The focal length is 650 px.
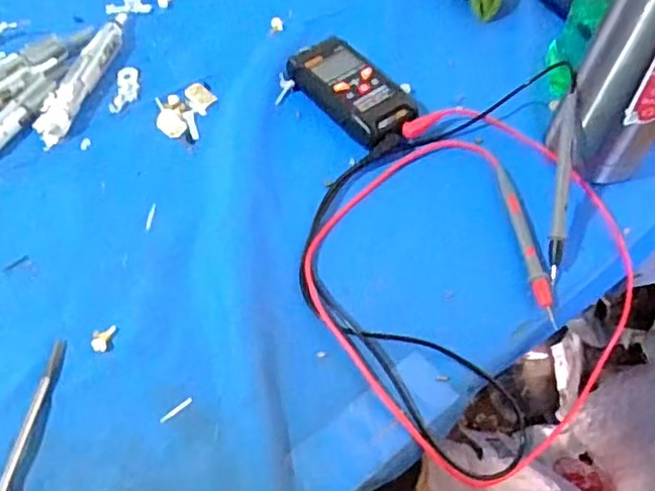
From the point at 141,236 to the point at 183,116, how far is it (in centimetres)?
11.9

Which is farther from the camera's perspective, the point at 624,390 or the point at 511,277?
the point at 624,390

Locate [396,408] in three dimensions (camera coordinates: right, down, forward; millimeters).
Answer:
(44, 104, 413)

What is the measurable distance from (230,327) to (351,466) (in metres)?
0.119

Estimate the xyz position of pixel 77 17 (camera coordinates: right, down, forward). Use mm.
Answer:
(-231, -210, 600)

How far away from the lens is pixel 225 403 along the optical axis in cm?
41.0

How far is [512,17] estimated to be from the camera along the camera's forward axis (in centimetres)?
62.6

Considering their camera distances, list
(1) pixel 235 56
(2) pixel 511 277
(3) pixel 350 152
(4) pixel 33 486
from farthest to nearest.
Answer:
(1) pixel 235 56
(3) pixel 350 152
(2) pixel 511 277
(4) pixel 33 486

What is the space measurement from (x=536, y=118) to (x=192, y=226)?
1.000 ft

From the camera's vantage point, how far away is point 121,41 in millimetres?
577

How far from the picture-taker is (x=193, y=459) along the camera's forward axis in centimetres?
39.4

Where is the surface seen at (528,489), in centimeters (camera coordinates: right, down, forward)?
(28.3, 34.4, 91.6)

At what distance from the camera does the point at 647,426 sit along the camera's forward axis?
918 mm

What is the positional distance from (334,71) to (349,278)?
0.187 m

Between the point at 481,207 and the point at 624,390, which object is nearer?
the point at 481,207

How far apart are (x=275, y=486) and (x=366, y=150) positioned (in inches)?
10.52

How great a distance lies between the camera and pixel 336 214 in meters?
0.497

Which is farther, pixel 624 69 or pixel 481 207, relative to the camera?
pixel 481 207

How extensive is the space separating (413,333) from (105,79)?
337mm

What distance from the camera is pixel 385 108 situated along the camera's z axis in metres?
0.529

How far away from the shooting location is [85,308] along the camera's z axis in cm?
44.3

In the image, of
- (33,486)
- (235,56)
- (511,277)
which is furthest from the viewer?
(235,56)

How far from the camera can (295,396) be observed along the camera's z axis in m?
0.414
